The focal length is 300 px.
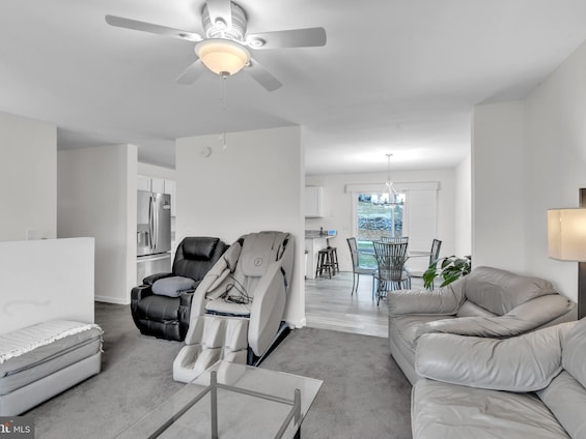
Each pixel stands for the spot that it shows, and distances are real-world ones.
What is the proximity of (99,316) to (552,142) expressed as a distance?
522cm

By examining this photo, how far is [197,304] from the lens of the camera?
278 centimetres

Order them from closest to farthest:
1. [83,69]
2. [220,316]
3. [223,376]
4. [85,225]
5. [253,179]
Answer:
[223,376], [83,69], [220,316], [253,179], [85,225]

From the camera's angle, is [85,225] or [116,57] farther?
[85,225]

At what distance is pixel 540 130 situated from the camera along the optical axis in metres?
2.48

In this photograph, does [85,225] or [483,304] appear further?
[85,225]

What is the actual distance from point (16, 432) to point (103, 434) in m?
0.44

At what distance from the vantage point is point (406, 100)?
9.24 feet

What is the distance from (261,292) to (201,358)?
705mm

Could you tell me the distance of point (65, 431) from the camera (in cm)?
184

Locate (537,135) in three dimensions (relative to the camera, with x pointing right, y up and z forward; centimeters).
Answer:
(206, 71, 253)

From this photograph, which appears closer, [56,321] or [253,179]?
[56,321]

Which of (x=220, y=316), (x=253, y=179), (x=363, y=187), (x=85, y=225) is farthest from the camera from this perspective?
(x=363, y=187)

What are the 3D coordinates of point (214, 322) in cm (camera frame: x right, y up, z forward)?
(-68, -90, 263)

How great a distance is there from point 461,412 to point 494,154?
2.46 meters

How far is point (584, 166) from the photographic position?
194 centimetres

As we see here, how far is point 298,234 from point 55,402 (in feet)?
8.28

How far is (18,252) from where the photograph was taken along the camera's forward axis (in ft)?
7.82

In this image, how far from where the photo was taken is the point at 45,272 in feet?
8.41

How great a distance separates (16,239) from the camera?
3311mm

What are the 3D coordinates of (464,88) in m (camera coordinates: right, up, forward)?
(1.44, 1.10, 2.54)

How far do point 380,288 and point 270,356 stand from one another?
91.1 inches

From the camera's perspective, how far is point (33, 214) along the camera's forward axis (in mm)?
3467
